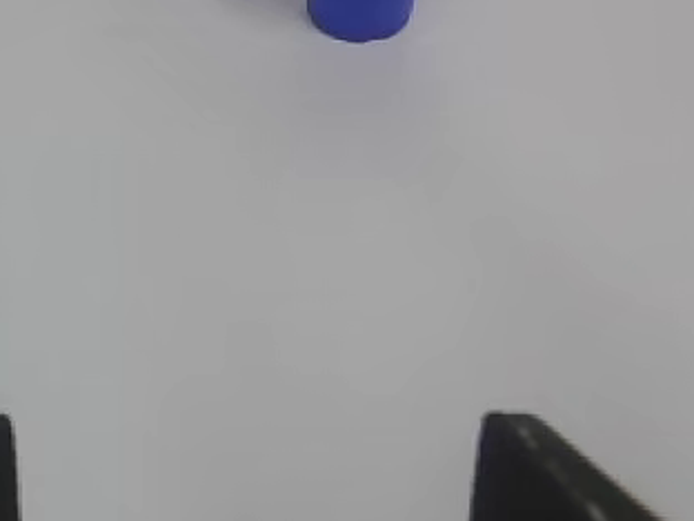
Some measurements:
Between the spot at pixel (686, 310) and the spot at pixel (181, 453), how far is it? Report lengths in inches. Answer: I'd say 7.7 inches.
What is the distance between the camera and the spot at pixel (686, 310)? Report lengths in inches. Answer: That's 16.9 inches.
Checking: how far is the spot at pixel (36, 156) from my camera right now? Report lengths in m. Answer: Its depth is about 0.447 metres.
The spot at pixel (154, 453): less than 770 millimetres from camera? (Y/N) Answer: Y
